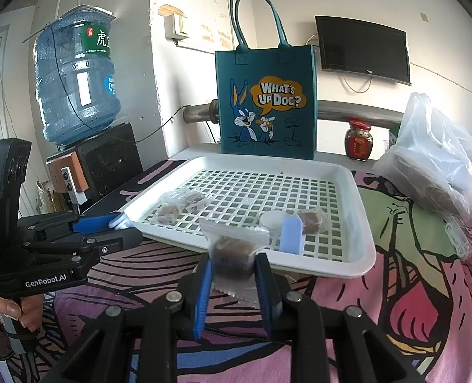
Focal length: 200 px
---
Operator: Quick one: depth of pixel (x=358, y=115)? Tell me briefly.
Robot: Looking through the camera, pixel (x=358, y=115) is about 464 mm away.
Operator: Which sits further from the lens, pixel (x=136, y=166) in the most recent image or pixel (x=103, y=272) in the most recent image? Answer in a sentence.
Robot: From the camera's viewpoint, the farther of pixel (x=103, y=272) in the most recent image and pixel (x=136, y=166) in the most recent image is pixel (x=136, y=166) in the most recent image.
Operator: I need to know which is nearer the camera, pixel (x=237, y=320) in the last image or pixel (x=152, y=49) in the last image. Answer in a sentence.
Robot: For pixel (x=237, y=320) in the last image versus pixel (x=152, y=49) in the last image, closer to the camera is pixel (x=237, y=320) in the last image.
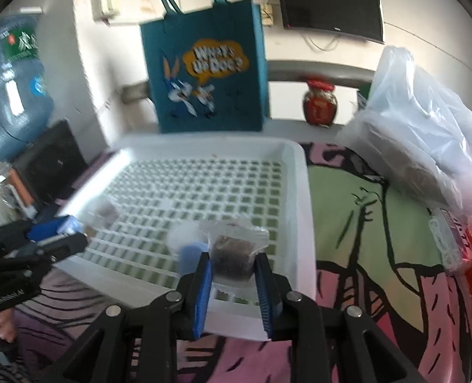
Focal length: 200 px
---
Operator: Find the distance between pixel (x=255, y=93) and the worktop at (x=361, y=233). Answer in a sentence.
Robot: The actual distance between pixel (x=255, y=93) and the worktop at (x=361, y=233) is close to 320 mm.
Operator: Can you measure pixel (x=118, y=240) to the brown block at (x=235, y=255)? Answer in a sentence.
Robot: The vector from pixel (x=118, y=240) to the brown block at (x=235, y=255) has a length of 157 mm.
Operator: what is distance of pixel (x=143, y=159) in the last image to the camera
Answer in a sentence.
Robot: The range from the camera to pixel (x=143, y=159) in the last image is 334 mm.
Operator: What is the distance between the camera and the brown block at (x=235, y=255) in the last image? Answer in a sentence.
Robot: The brown block at (x=235, y=255) in the last image has a depth from the camera of 109 mm.
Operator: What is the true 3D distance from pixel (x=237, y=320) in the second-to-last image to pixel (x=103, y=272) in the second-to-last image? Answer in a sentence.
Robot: The direct distance between pixel (x=237, y=320) in the second-to-last image and pixel (x=103, y=272) in the second-to-last image works out to 172 mm.
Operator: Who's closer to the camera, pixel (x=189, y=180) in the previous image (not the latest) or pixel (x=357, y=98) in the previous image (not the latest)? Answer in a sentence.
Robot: Between pixel (x=189, y=180) in the previous image (not the latest) and pixel (x=357, y=98) in the previous image (not the latest), the one closer to the camera is pixel (x=189, y=180) in the previous image (not the latest).
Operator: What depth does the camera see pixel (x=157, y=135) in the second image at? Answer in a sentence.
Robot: The photo places pixel (x=157, y=135) in the second image at a depth of 457 mm.
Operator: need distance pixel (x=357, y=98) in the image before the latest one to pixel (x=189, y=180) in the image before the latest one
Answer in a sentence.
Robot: Taking depth into account, pixel (x=357, y=98) in the image before the latest one and pixel (x=189, y=180) in the image before the latest one are 1511 mm apart.
